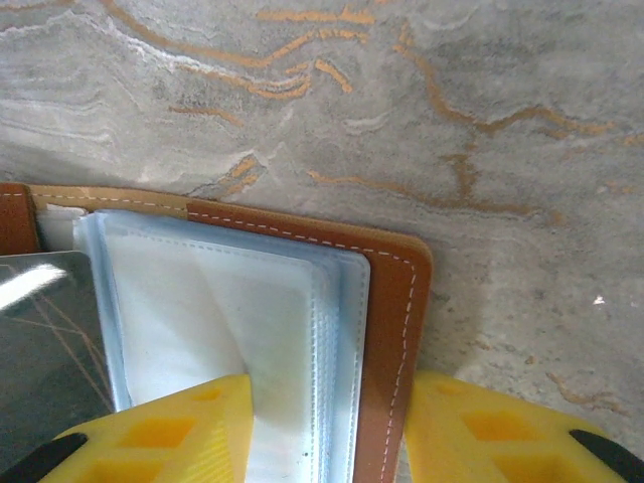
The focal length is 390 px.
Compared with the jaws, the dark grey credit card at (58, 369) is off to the left.
